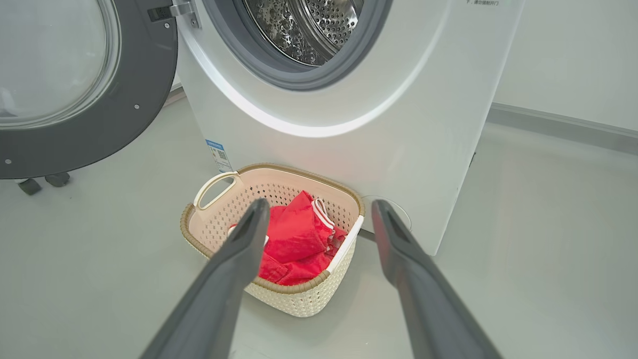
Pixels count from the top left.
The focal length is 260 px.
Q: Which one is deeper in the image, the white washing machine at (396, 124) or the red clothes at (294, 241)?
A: red clothes
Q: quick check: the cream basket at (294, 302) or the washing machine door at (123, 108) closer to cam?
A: cream basket
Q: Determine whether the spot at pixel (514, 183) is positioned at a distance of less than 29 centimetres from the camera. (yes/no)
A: no
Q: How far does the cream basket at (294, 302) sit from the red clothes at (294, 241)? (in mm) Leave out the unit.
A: 114
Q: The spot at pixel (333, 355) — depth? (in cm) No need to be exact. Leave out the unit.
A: 40
